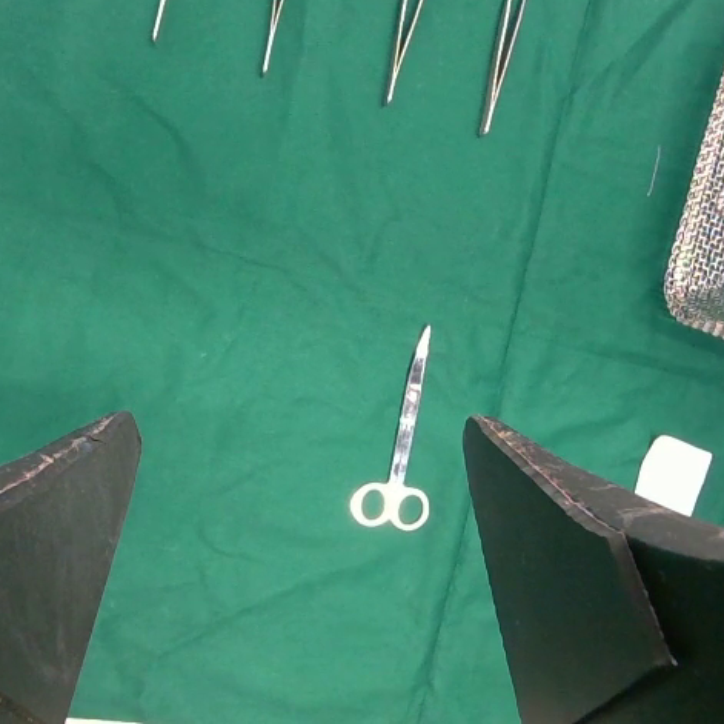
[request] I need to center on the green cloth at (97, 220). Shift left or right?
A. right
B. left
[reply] B
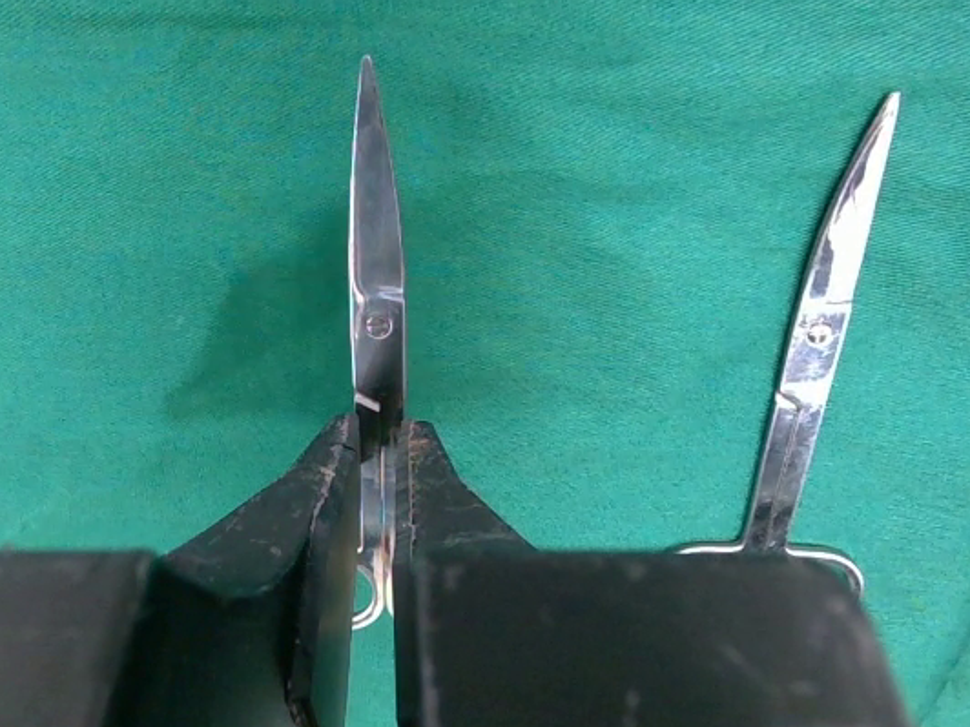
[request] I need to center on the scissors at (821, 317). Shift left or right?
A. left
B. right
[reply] B
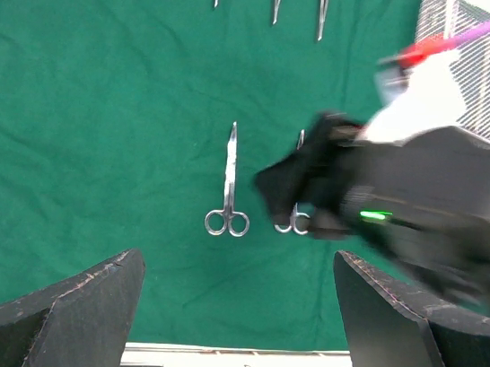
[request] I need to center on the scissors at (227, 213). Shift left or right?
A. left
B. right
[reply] A
